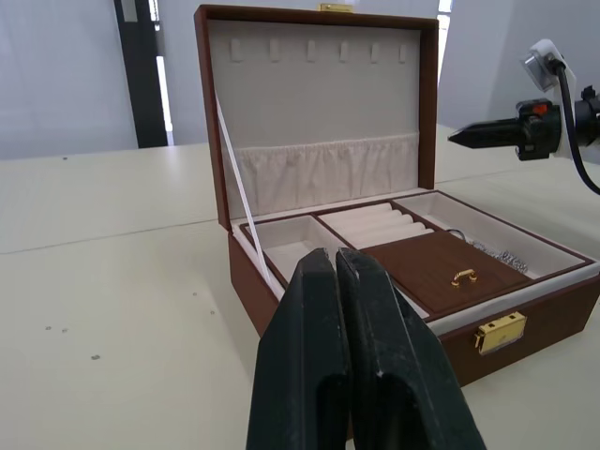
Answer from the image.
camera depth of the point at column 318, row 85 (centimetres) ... 33.8
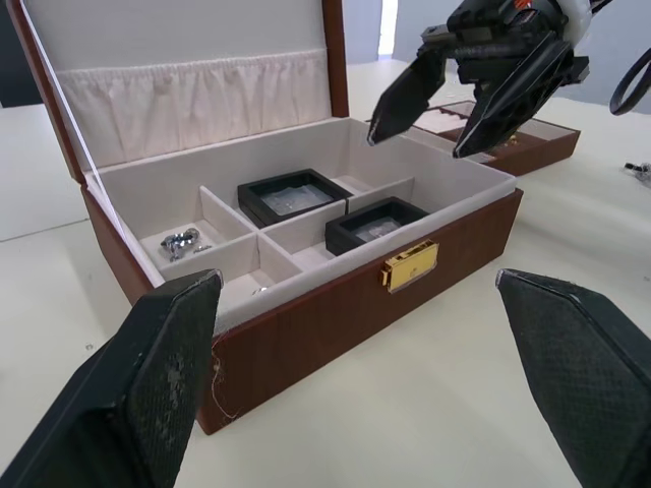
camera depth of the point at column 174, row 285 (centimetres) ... 8.3
